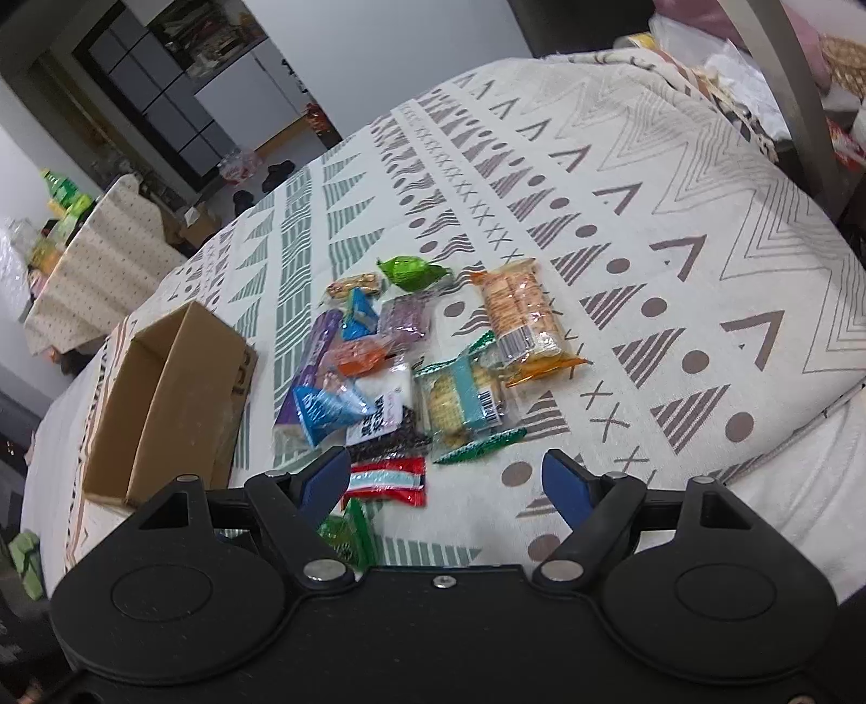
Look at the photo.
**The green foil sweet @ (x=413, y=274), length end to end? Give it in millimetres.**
about 52 millimeters

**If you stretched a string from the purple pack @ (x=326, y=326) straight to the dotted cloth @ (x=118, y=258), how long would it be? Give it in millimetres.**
about 918 millimeters

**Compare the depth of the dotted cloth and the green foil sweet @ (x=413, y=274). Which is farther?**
the dotted cloth

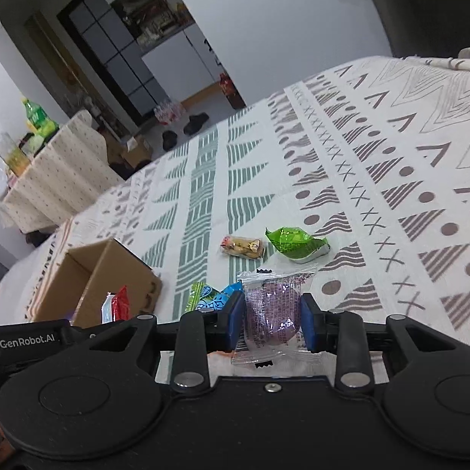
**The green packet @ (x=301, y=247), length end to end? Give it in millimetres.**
about 60 millimeters

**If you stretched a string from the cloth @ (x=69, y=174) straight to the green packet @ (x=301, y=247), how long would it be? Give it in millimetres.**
about 972 millimeters

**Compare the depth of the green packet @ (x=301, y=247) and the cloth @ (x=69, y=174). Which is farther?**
the cloth

